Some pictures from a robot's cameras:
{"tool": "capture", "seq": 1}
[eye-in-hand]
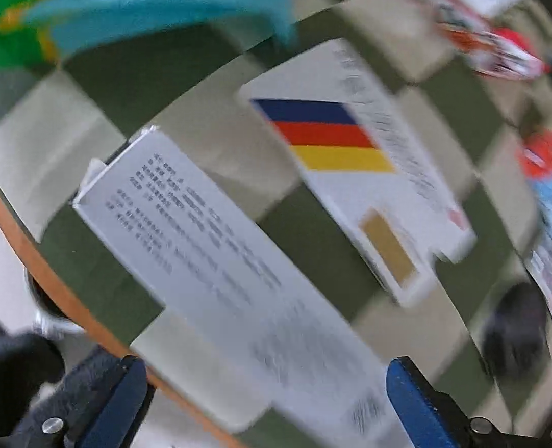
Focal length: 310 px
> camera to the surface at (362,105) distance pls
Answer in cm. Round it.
about 14 centimetres
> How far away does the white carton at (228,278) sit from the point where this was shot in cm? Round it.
about 12 centimetres
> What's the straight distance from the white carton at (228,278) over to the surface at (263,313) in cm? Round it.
about 2 centimetres
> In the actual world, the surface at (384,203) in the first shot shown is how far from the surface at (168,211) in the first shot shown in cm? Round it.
about 9 centimetres
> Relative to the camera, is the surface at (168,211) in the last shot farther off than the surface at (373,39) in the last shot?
no
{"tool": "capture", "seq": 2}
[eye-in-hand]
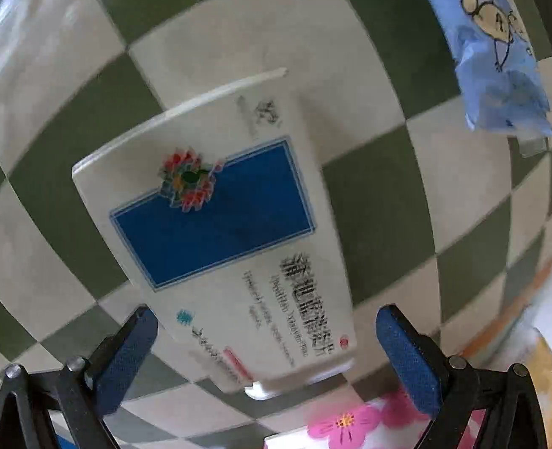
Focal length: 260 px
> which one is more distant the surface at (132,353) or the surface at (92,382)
the surface at (132,353)
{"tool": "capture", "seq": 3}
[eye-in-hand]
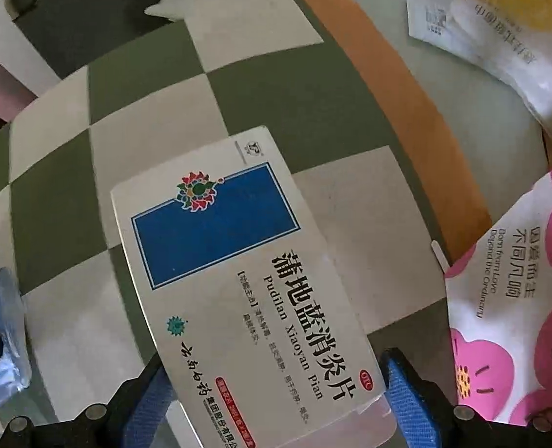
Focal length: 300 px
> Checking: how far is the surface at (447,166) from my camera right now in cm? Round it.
about 18 centimetres
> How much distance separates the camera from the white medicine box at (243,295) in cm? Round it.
about 10 centimetres
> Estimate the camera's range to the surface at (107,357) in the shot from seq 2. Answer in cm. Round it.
about 7 centimetres
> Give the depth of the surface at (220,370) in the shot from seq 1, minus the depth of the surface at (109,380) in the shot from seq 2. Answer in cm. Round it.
6 centimetres
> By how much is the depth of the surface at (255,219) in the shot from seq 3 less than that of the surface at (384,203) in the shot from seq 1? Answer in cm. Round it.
3 centimetres
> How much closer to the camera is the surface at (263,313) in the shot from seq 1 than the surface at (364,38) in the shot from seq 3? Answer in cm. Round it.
8 centimetres
